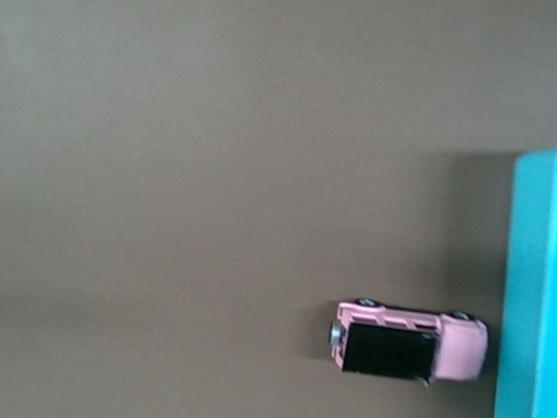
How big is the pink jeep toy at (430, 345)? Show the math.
Real size ≈ 12.2 cm
Endpoints: (331, 332), (484, 353)
Size in the image = √((484 - 331)² + (353 - 332)²) = 154 px
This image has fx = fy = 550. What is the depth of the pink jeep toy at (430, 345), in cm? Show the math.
Depth = focal length · real size / size in the image = 550 · 12.2 / 154 = 43.6 cm
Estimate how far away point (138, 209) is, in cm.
45.1
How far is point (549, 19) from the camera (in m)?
0.409
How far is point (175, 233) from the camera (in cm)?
45.4
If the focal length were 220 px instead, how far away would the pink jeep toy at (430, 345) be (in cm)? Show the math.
Depth = focal length · real size / size in the image = 220 · 12.2 / 154 = 17.4 cm
